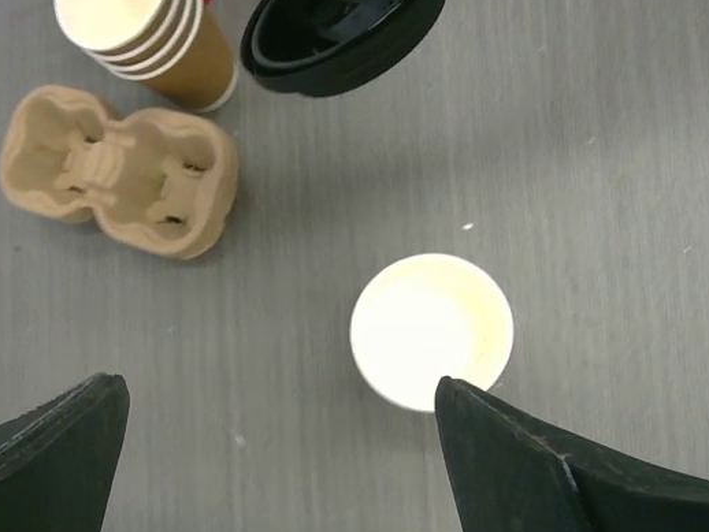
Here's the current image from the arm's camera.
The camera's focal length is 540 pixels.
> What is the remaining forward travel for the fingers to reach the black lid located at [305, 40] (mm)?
~160 mm
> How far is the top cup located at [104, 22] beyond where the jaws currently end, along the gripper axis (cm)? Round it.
~29 cm
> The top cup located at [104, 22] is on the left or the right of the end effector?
left
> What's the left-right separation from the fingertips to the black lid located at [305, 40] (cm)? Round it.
right 1 cm
